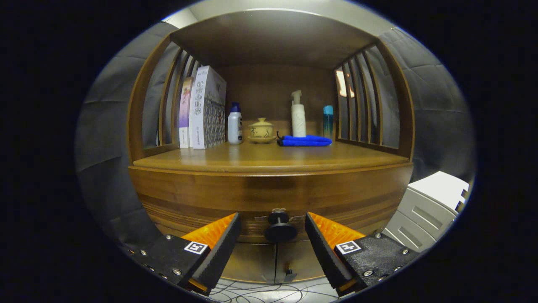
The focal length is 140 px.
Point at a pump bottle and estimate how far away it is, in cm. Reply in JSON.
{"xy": [298, 114], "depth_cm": 39.9}
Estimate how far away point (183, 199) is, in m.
0.160
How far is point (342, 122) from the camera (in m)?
0.453
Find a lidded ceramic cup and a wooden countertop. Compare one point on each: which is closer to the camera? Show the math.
Lidded ceramic cup: pixel (261, 129), depth ≈ 36.8 cm
Wooden countertop: pixel (269, 158), depth ≈ 21.0 cm
Compare the depths: 21.0 < 36.8
Closer: wooden countertop
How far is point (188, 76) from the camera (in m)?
0.284
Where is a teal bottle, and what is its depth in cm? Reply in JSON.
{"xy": [327, 121], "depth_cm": 40.1}
